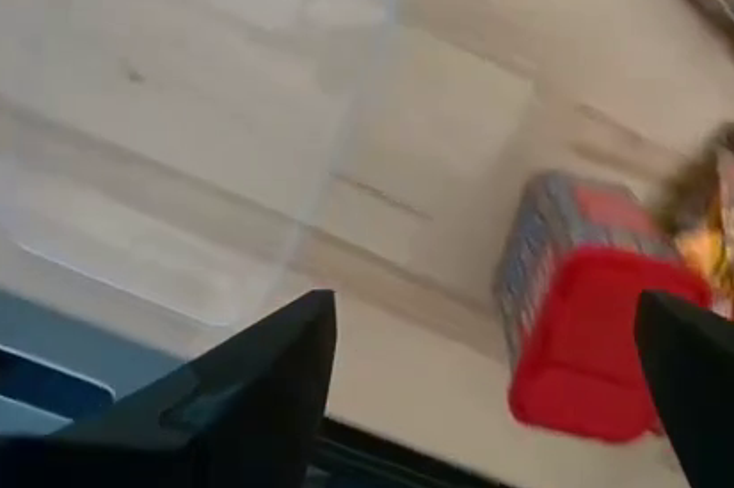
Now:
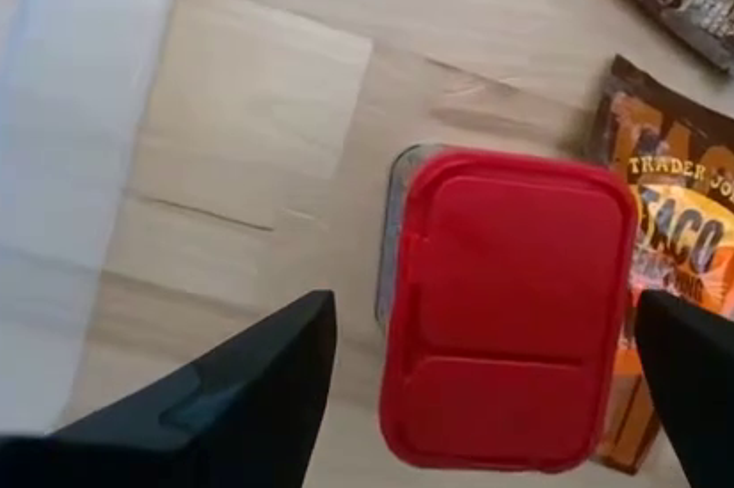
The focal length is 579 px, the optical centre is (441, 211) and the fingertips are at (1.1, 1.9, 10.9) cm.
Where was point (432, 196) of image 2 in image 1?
[574, 275]
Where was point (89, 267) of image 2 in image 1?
[297, 219]
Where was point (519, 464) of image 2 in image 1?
[592, 437]
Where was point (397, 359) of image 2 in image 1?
[526, 370]
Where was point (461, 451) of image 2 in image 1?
[556, 425]
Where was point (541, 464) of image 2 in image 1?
[605, 439]
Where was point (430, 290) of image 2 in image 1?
[558, 333]
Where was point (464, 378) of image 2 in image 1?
[568, 385]
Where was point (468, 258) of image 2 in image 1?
[587, 312]
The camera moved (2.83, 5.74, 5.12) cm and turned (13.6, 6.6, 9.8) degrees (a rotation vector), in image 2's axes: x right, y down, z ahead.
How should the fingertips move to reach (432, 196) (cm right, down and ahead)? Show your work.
Same point in image 1: (574, 275)
Lens distortion: small
Corrected for the turn = (574, 275) rotated by (-13.6, -6.6, -9.8) degrees = (531, 398)
Disparity in y = 398 − 196 = 202 px
Pixels from centre = 398 − 211 = 187 px
Depth = (focal length × move down − pixels from centre × move ahead) / disparity = (579 × 5.74 − 187 × 5.12) / 202 = (3323.46 − 957.44) / 202 = 2366.02 / 202 = 11.7 cm
Right of the camera = (x − centre x) × depth / focal length = (432 − 441) × 11.7 / 579 = -0.2 cm
Down from the camera = (y − centre y) × depth / focal length = (196 − 211) × 11.7 / 579 = -0.3 cm
From the fingertips = (right, down, depth) − fingertips = (-0.2, -0.3, 11.7) − (1.1, 1.9, 10.9) = (-1.3, -2.2, 0.8) cm
Between the fingers? maybe
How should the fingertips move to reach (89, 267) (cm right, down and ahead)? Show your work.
Same point in image 1: (297, 219)
Lens distortion: small
Corrected for the turn = (297, 219) rotated by (-13.6, -6.6, -9.8) degrees = (233, 395)
Disparity in x = 233 − 89 = 144 px
Pixels from centre = 233 − 441 = -208 px
Depth = (focal length × move right − pixels from centre × move ahead) / disparity = (579 × 2.83 − (-208) × 5.12) / 144 = (1638.57 − (-1064.96)) / 144 = 2703.53 / 144 = 18.8 cm
Right of the camera ≈ -11.6 cm
Down from the camera ≈ 1.8 cm
From the fingertips = (right, down, depth) − fingertips = (-11.6, 1.8, 18.8) − (1.1, 1.9, 10.9) = (-12.7, -0.1, 7.9) cm
Between the fingers? no
